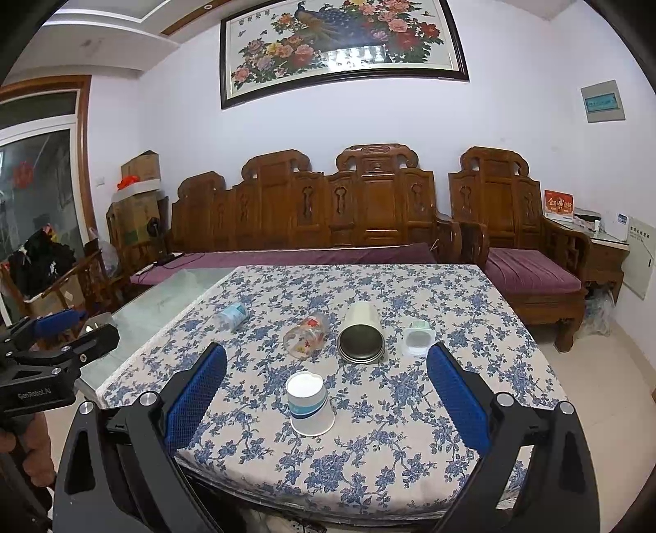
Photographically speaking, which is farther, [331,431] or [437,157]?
[437,157]

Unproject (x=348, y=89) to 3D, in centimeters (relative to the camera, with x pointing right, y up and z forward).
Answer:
(14.5, 123.4, 132.8)

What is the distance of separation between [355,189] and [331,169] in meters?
0.225

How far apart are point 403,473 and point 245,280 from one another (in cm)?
81.9

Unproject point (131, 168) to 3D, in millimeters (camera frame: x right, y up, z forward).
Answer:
(-1806, 1003, 1652)

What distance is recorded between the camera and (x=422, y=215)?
1.441m

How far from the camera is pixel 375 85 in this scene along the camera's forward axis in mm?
1280

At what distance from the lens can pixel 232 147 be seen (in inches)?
65.09

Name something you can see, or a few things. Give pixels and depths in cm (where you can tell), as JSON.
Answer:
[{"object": "cream steel-lined cup", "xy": [362, 333], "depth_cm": 49.0}, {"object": "blue band", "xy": [308, 404]}, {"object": "small plastic bottle", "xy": [232, 316], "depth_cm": 59.1}, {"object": "small white cup", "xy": [417, 338], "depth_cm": 45.4}]

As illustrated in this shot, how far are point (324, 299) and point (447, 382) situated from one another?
637 mm

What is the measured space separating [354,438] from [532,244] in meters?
1.662

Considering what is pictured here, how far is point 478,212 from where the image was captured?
4.412 feet

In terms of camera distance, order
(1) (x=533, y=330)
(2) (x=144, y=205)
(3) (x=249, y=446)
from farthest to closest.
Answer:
(2) (x=144, y=205), (1) (x=533, y=330), (3) (x=249, y=446)

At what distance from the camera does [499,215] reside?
1.300 meters

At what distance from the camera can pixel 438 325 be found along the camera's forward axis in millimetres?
547

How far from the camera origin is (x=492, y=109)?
1.128m

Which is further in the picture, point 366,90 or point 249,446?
point 366,90

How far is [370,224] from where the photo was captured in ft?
5.027
